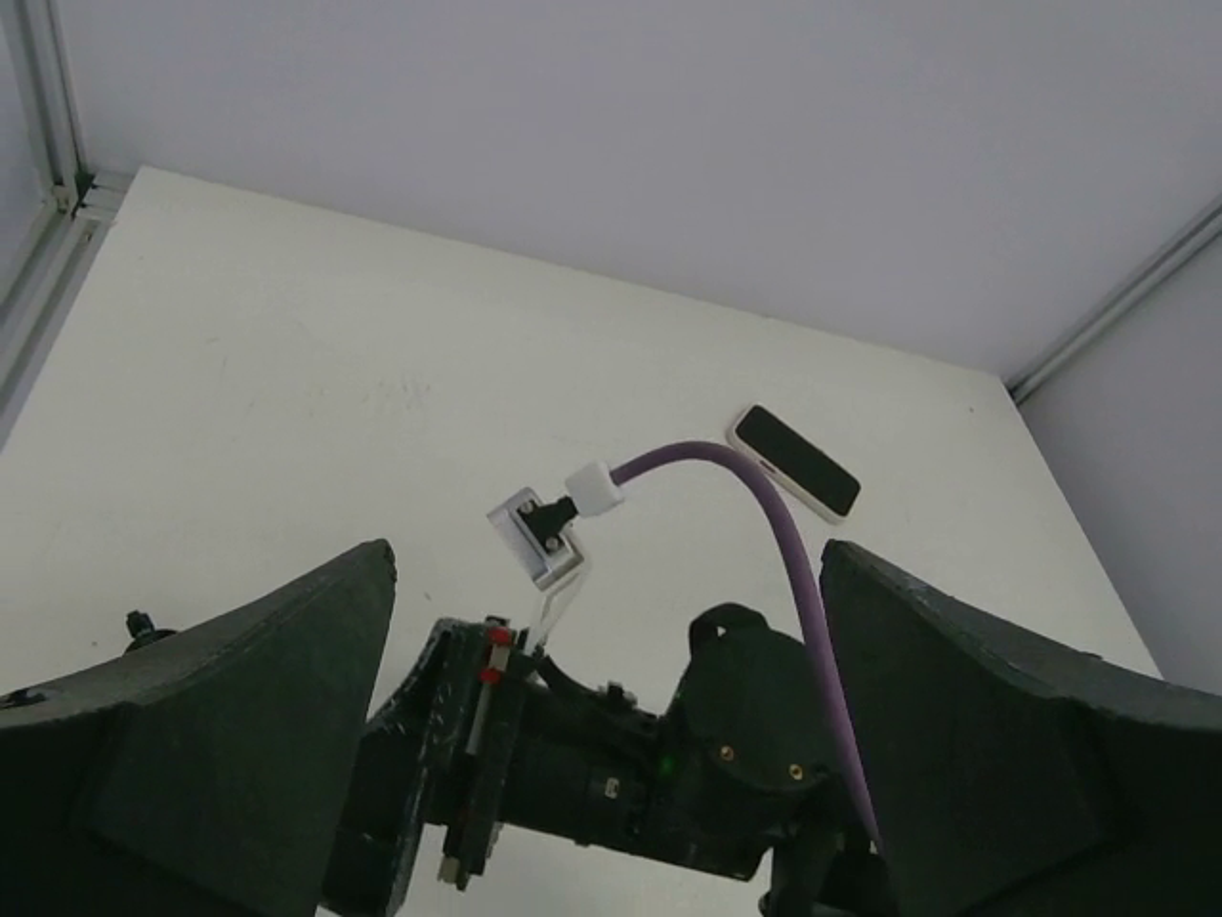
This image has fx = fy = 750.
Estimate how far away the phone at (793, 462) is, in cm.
78.2
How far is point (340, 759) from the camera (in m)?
0.120
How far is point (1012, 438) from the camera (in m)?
0.997
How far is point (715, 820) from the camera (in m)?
0.262
